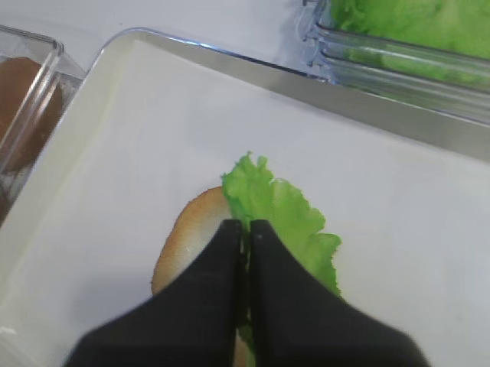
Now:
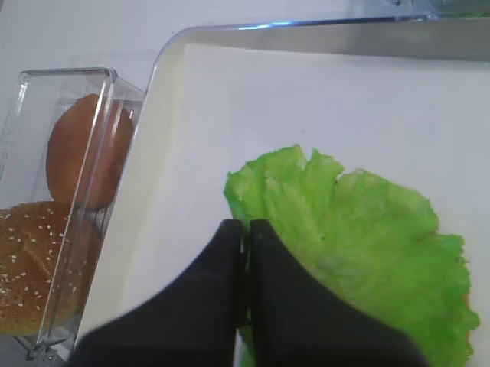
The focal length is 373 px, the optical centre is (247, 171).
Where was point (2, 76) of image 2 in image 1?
out of view
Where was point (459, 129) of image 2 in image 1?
[334, 163]
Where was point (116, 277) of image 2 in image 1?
[18, 238]
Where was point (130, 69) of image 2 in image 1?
[69, 45]
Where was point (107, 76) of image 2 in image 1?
[54, 47]
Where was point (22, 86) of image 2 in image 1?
out of view
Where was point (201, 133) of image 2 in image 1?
[134, 121]
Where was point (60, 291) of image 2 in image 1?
out of view
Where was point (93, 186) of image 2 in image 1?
[16, 146]
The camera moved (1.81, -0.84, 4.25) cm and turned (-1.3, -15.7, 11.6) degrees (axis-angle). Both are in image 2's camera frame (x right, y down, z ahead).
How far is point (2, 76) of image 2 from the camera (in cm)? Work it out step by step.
Same point in image 1: out of view, so can't triangulate
Depth ≈ 48.7 cm
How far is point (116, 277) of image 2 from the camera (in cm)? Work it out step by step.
Same point in image 1: (18, 238)
Lens distortion: small
With the camera's turn undone = (18, 238) rotated by (1.3, 15.7, -11.6) degrees = (156, 252)
Shift in x = 156 − 116 = 40 px
Pixels from centre = 156 − 247 = -91 px
Depth = (focal length × move right − pixels from centre × move ahead) / shift = (373 × 1.81 − (-91) × 4.25) / 40 = (675.13 − (-386.75)) / 40 = 1061.88 / 40 = 26.5 cm
